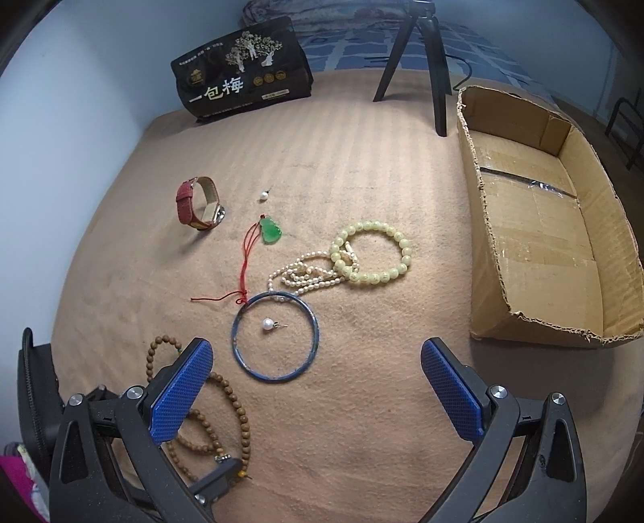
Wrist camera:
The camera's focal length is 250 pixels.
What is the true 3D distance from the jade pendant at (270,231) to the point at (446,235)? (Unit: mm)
156 mm
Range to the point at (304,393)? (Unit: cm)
15.7 cm
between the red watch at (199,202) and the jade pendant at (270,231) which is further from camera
The red watch
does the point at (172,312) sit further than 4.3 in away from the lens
Yes
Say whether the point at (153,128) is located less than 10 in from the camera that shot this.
No
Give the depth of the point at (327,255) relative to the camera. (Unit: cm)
20.0 cm
